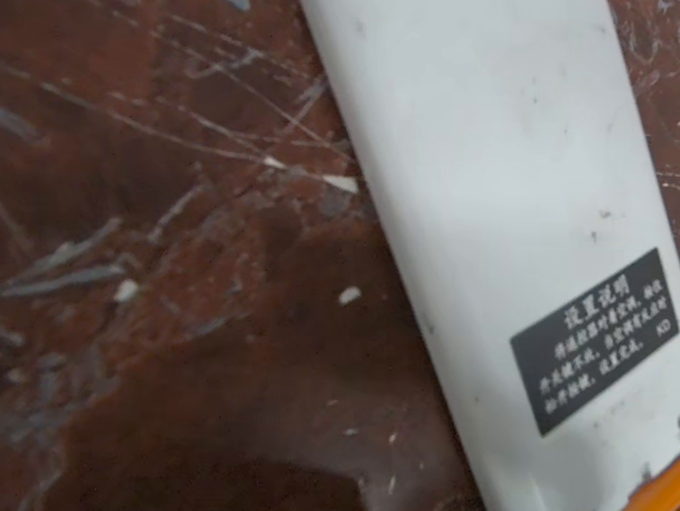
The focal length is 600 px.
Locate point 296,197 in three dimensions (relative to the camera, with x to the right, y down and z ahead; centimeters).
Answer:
(-0.6, -0.9, 10.3)

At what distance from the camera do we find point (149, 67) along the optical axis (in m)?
0.097

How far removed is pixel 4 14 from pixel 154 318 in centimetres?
4.0

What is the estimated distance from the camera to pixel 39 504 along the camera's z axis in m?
0.094

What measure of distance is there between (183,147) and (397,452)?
0.057m

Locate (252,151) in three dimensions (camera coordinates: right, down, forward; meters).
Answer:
(-0.012, -0.015, 0.101)

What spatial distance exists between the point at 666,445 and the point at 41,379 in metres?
0.100

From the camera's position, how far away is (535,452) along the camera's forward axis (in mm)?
96

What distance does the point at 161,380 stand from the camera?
98mm

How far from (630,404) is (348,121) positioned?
68 millimetres

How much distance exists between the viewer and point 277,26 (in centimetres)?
10.2

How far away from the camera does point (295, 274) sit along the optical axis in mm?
103

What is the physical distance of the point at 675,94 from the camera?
0.422 ft

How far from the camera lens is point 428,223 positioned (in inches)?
3.68

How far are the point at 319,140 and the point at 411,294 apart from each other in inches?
1.10

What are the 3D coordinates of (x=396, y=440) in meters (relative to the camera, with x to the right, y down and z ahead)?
(0.011, 0.030, 0.108)

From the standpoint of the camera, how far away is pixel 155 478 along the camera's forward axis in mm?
98

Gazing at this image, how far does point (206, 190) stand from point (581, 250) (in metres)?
0.060
